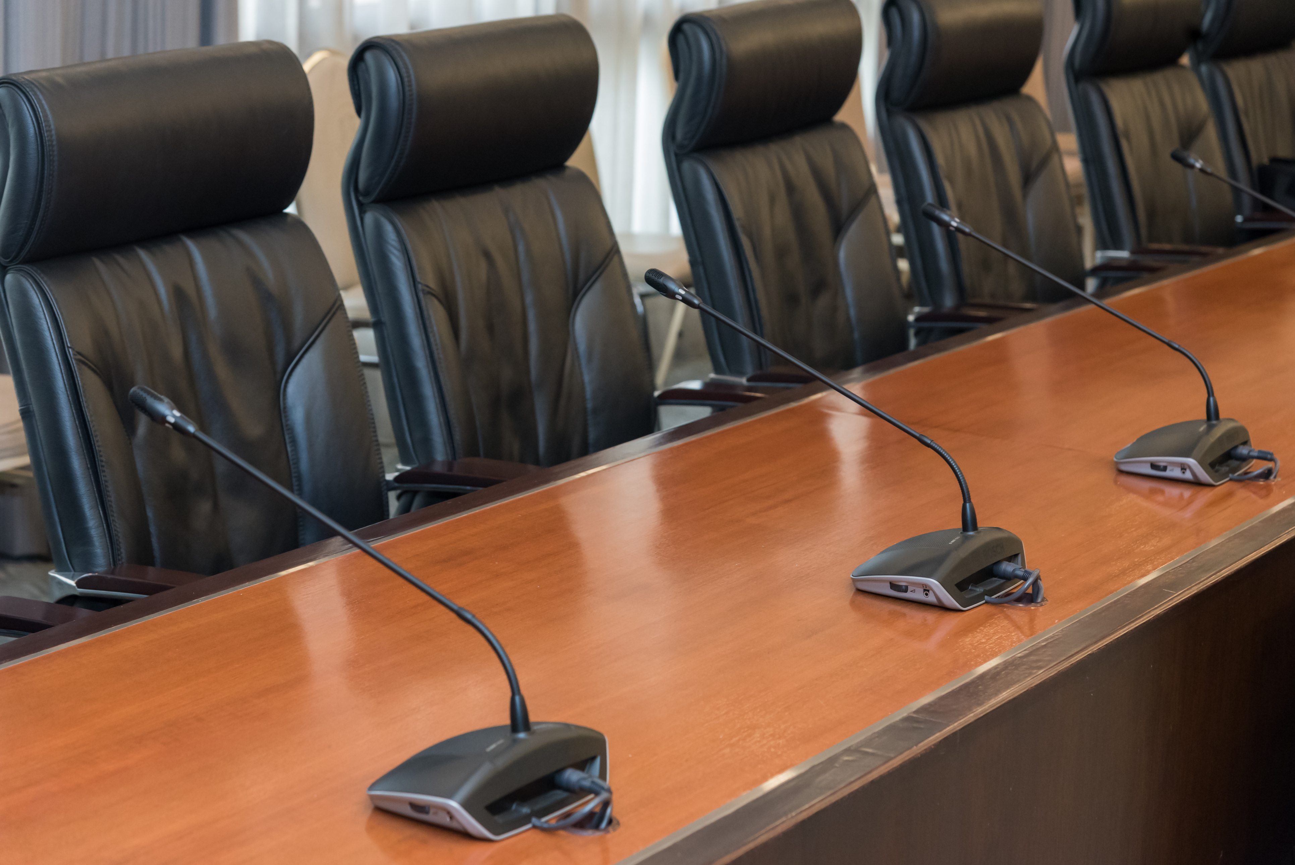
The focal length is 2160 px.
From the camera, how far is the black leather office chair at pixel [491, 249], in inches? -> Roughly 113.3in.
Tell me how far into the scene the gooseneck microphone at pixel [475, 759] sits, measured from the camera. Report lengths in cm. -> Maybe 168.3cm.
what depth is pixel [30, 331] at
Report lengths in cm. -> The camera is 238.2cm from pixel [30, 331].
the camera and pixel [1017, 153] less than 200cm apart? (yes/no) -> No.
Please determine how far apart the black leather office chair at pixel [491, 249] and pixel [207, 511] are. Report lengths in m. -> About 0.575m apart.
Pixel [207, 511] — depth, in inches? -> Estimated at 99.4in.
